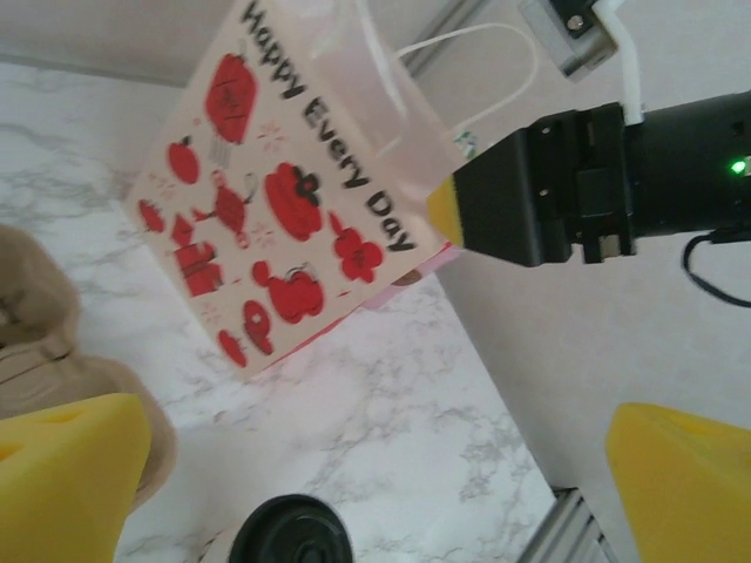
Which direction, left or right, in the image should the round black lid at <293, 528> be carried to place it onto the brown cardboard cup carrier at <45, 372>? Left
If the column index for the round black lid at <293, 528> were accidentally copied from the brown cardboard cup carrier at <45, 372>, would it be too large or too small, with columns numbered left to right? Too small
